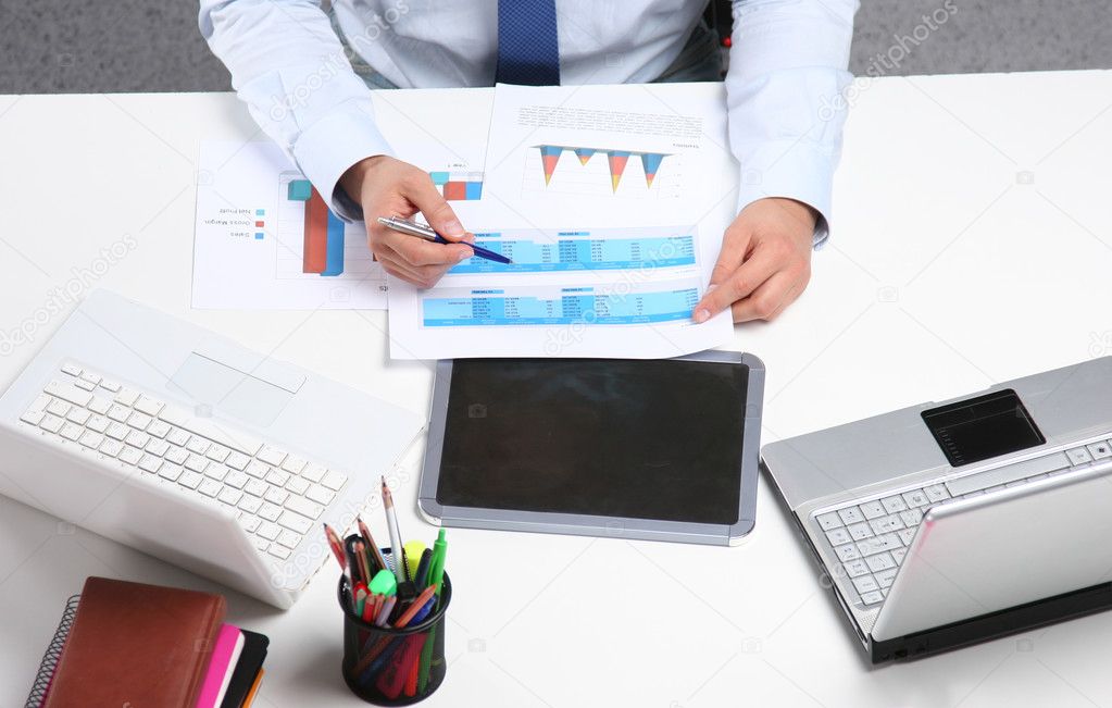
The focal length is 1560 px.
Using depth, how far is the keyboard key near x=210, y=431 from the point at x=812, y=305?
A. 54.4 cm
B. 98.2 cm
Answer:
A. 54.4 cm
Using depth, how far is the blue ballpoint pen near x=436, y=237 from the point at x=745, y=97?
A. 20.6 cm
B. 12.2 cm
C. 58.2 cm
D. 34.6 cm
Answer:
D. 34.6 cm
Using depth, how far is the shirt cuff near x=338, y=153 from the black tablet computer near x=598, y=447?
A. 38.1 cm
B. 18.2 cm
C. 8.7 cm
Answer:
A. 38.1 cm
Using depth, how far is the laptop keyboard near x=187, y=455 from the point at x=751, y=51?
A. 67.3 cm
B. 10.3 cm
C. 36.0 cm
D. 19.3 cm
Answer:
A. 67.3 cm
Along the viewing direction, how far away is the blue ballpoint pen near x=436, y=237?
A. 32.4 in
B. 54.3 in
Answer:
B. 54.3 in
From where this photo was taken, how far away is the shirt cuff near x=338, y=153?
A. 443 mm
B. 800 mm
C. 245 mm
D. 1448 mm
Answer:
D. 1448 mm
